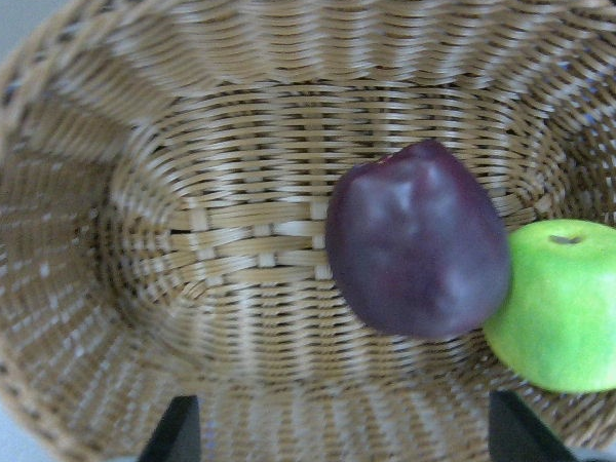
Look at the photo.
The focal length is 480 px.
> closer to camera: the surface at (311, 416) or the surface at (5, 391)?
Looks like the surface at (5, 391).
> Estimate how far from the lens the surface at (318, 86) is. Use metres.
0.240 m.
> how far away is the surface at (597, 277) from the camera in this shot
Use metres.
Roughly 0.211 m from the viewpoint.
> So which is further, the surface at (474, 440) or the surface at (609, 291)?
That's the surface at (474, 440).
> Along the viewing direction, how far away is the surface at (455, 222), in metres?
Approximately 0.192 m.
